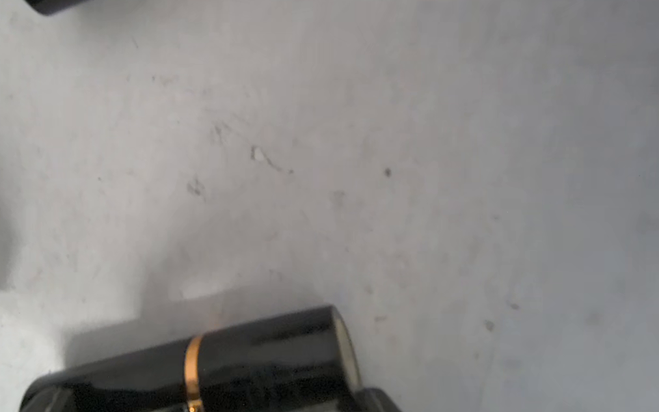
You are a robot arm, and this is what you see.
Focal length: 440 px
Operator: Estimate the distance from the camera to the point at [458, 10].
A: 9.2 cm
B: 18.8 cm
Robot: A
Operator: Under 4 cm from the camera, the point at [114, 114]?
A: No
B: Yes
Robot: A
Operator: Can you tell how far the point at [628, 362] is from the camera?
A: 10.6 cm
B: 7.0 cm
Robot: A
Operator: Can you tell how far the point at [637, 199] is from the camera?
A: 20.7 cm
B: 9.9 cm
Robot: B
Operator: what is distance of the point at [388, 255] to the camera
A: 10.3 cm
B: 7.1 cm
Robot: A
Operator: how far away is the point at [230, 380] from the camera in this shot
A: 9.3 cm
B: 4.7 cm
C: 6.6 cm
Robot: A
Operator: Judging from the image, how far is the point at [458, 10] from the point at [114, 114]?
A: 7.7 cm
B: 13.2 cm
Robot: A
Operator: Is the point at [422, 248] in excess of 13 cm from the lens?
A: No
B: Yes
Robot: A
